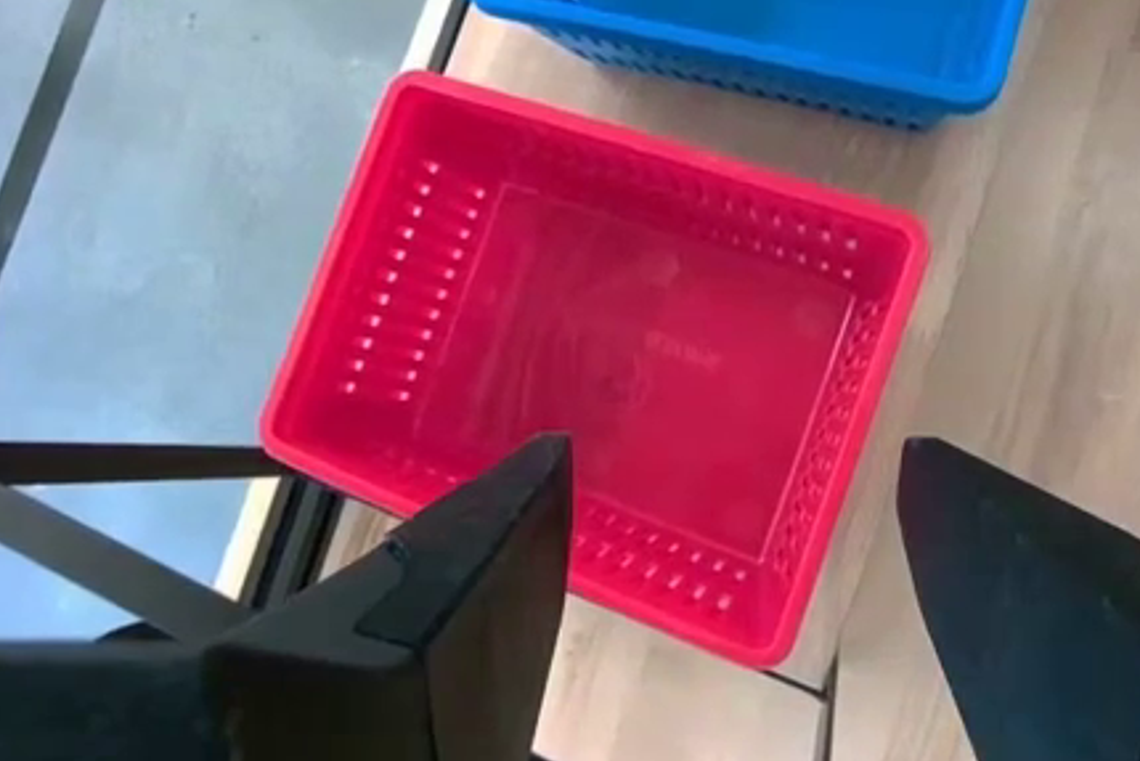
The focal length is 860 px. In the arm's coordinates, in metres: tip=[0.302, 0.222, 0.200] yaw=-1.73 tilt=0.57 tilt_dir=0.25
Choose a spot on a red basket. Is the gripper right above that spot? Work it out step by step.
Red basket: pixel (589, 282)
Spot straight below the gripper: (824, 477)
Gap right in the image ≈ -0.087 m
Gap up in the image ≈ 0.068 m
Image right, in the arm's axes = (cos(yaw), sin(yaw)) = (cos(-1.73), sin(-1.73)) = (-0.159, -0.987)
Image up, in the arm's axes = (-sin(yaw), cos(yaw)) = (0.987, -0.159)
Move = gap right * image right + gap up * image up = -0.087 * (-0.159, -0.987) + 0.068 * (0.987, -0.159) = (0.081, 0.075) m
Target = tip + move = (0.302, 0.222) + (0.081, 0.075) = (0.383, 0.297) m
Distance to move = sqrt(0.081^2 + 0.075^2) = 0.110 m
Lined up (within 0.02 m)? 0.110 >= 0.02, so no
